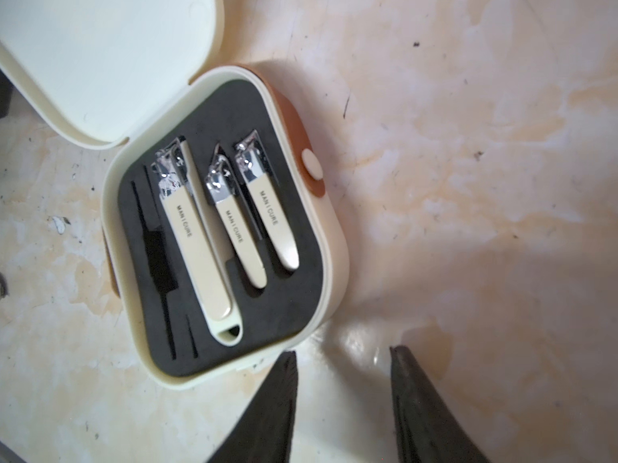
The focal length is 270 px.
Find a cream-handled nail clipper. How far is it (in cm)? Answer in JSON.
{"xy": [219, 307], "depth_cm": 11.2}
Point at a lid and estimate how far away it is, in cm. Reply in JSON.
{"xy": [99, 50], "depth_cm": 14.5}
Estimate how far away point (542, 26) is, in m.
0.089
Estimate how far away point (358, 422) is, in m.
0.105
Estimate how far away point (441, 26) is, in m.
0.100
